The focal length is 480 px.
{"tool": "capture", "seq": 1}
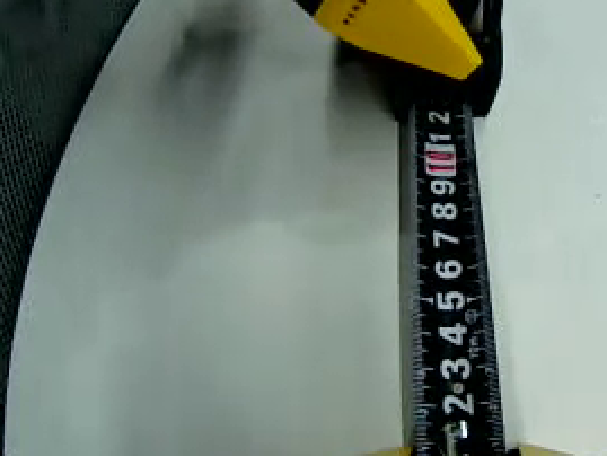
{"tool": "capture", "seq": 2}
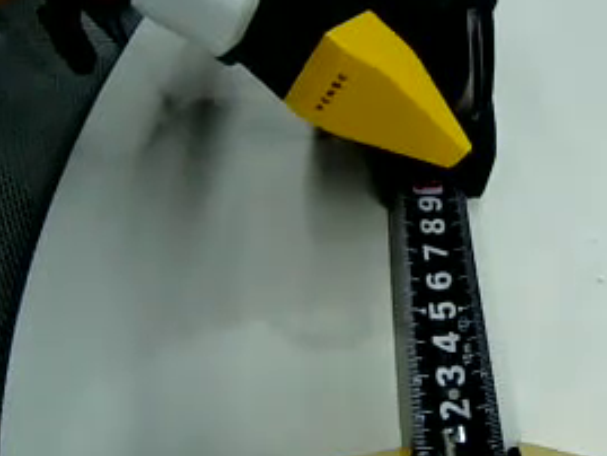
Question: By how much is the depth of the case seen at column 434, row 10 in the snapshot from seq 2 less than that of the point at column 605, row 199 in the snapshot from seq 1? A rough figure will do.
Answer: 23 millimeters

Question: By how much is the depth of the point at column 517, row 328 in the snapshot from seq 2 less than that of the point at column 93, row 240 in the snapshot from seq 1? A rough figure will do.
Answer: 64 millimeters

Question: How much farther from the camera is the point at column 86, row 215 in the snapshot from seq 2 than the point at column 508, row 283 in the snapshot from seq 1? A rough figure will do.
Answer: 79 millimeters

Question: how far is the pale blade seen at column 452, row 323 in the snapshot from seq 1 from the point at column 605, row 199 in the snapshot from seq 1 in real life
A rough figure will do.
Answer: 73 millimeters

